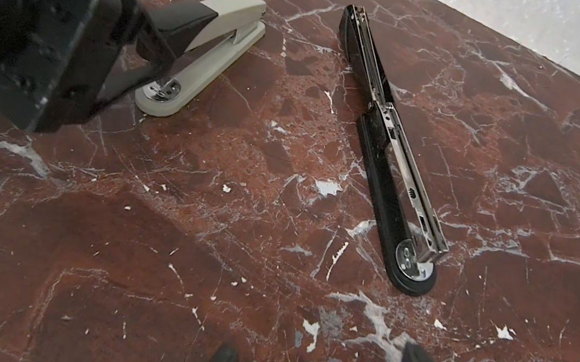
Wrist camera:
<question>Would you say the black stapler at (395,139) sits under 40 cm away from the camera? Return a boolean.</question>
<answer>true</answer>
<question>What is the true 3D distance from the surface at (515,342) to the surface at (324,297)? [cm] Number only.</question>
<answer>13.9</answer>
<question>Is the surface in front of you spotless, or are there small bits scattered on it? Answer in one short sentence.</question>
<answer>There are small pale bits scattered on it.</answer>
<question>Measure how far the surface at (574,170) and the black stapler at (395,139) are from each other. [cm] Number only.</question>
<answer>22.0</answer>
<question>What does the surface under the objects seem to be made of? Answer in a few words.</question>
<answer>Polished stone, like marble</answer>
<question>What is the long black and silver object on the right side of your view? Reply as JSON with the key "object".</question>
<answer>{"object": "stapler"}</answer>
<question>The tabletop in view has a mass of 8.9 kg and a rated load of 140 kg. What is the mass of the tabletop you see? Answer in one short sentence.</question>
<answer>The tabletop has a mass of 8.9 kg.</answer>
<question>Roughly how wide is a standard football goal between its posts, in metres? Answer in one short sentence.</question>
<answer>A standard football goal is about 7.32 metres wide.</answer>
